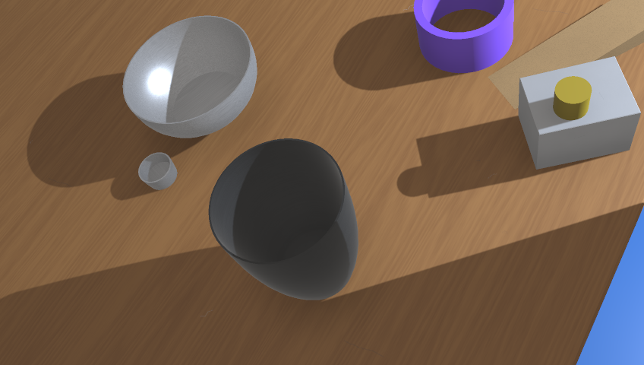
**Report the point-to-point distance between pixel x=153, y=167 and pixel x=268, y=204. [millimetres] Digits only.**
177

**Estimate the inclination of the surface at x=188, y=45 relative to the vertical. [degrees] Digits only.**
24

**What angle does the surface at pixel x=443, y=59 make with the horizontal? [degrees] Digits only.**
90

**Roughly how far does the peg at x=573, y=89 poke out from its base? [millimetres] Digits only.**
22

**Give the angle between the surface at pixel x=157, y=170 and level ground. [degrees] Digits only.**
0

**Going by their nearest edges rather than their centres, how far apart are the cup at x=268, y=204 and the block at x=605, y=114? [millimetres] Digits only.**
157

